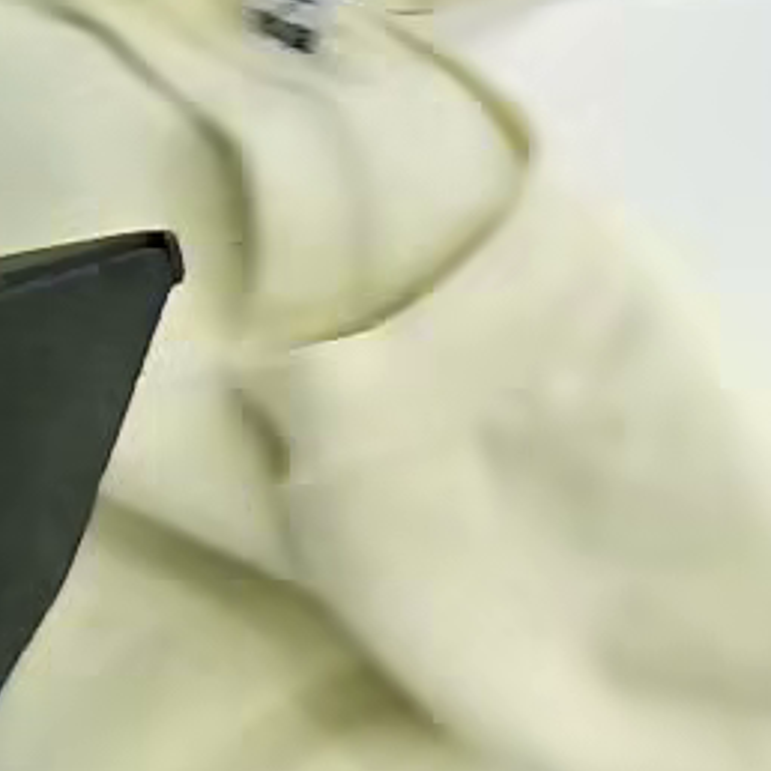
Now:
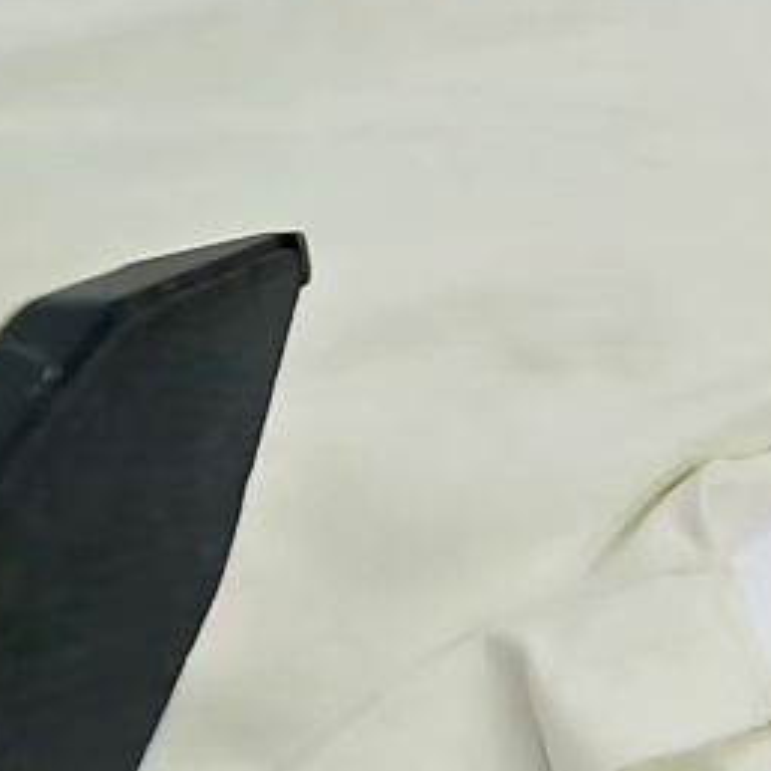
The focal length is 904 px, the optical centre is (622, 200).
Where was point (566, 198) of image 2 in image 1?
[693, 241]
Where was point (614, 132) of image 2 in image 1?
[743, 167]
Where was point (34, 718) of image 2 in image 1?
on the gripper
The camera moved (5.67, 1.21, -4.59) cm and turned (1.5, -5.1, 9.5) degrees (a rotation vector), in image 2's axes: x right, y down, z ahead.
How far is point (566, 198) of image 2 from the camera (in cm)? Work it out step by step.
Match in image 1: (693, 241)
Lens distortion: small
With the camera's turn undone = (693, 241) rotated by (-1.5, 5.1, -9.5) degrees = (782, 246)
Parallax in x = 782 - 566 = 216 px
Pixels from centre = 782 - 622 = 160 px
Depth = (focal length * move right - pixels from centre * move ahead) / parallax = (904 * 5.67 - 160 * (-4.59)) / 216 = (5125.68 - (-734.4)) / 216 = 5860.08 / 216 = 27.1 cm
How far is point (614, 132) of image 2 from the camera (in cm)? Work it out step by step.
Match in image 1: (743, 167)
Lens distortion: small
With the camera's turn undone = (743, 167) rotated by (-1.5, 5.1, -9.5) degrees = (820, 164)
Parallax in x = 820 - 614 = 206 px
Pixels from centre = 820 - 622 = 198 px
Depth = (focal length * move right - pixels from centre * move ahead) / parallax = (904 * 5.67 - 198 * (-4.59)) / 206 = (5125.68 - (-908.82)) / 206 = 6034.5 / 206 = 29.3 cm
